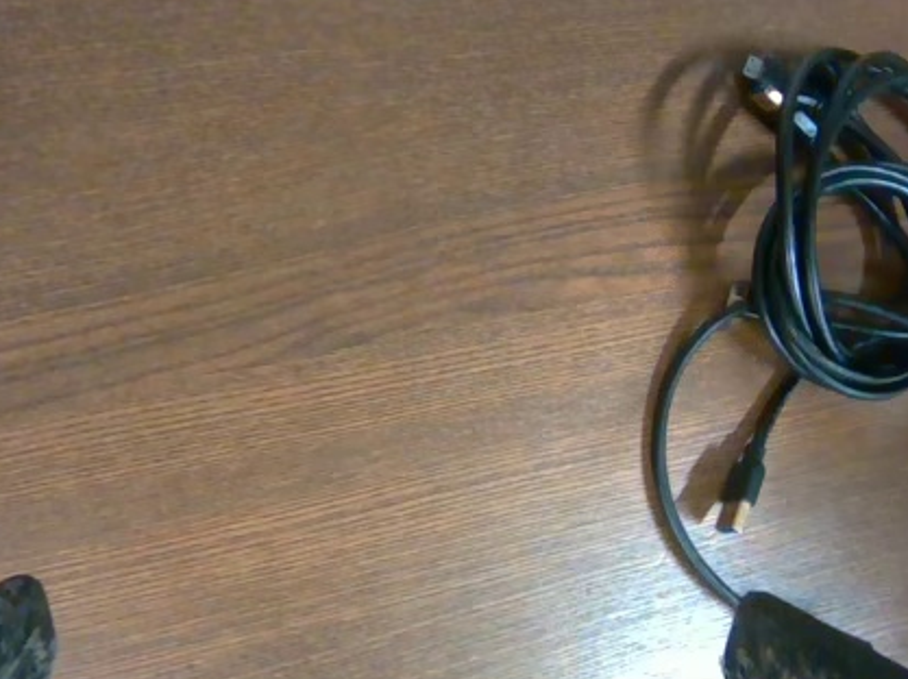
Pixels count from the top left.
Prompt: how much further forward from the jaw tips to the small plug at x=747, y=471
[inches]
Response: 6.8

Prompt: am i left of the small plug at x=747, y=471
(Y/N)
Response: Y.

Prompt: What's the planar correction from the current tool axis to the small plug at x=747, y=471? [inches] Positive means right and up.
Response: 5.6, -3.6

